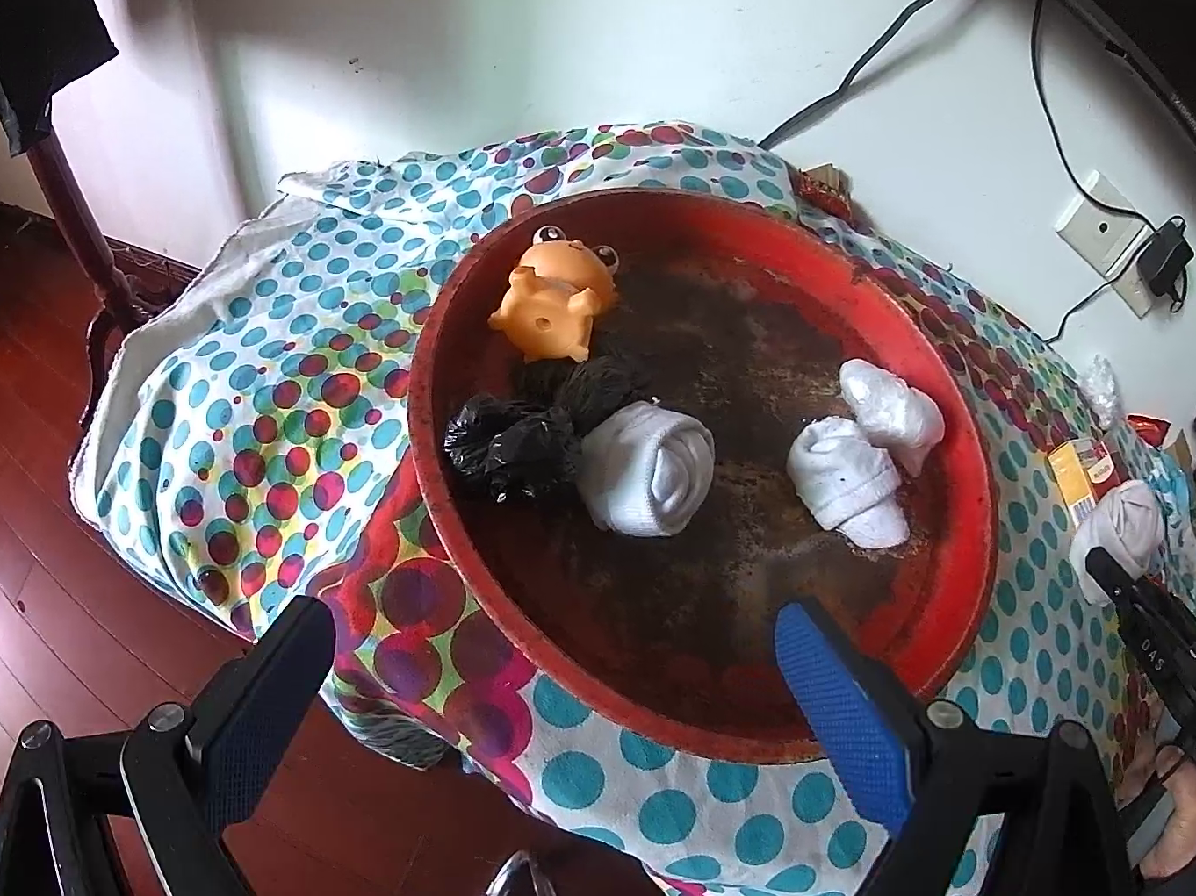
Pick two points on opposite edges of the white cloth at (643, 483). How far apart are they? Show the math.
True span ≈ 5.3 cm
Opposite edges: (637, 535), (654, 405)
Span in the image = √((654 - 637)² + (535 - 405)²) = 131 px
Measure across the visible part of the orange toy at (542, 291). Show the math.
True span ≈ 4.1 cm
Opposite edges: (509, 275), (594, 317)
Span in the image = √((594 - 509)² + (317 - 275)²) = 95 px
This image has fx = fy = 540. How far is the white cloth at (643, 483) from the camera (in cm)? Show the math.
Distance from the camera = focal length · true span / span in the image = 540 · 5.3 / 131 = 21.8 cm
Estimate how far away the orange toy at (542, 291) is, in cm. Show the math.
Distance from the camera = focal length · true span / span in the image = 540 · 4.1 / 95 = 23.3 cm
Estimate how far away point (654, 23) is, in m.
0.349
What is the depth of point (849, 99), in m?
0.337
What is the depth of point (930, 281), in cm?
39.4
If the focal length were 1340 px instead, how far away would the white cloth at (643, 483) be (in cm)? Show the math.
Distance from the camera = focal length · true span / span in the image = 1340 · 5.3 / 131 = 54.2 cm
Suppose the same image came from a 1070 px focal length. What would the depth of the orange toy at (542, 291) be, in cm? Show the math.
Distance from the camera = focal length · true span / span in the image = 1070 · 4.1 / 95 = 46.2 cm
